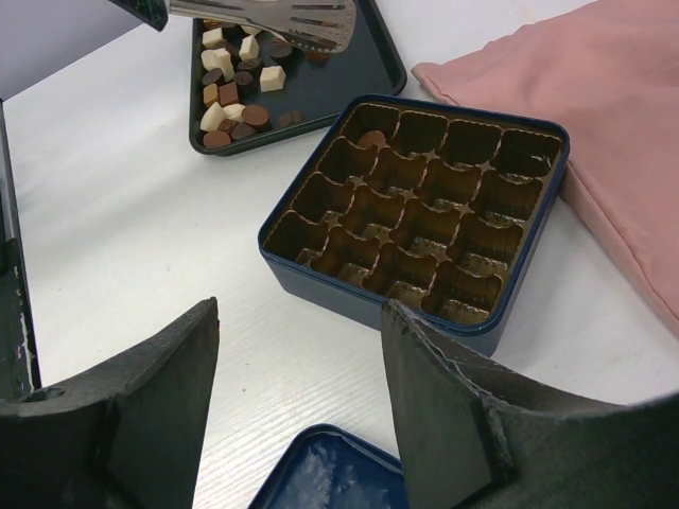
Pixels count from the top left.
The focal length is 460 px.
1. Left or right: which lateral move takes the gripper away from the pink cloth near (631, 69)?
left
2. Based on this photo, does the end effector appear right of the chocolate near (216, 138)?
yes
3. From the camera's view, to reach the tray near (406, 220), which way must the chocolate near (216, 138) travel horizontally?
right
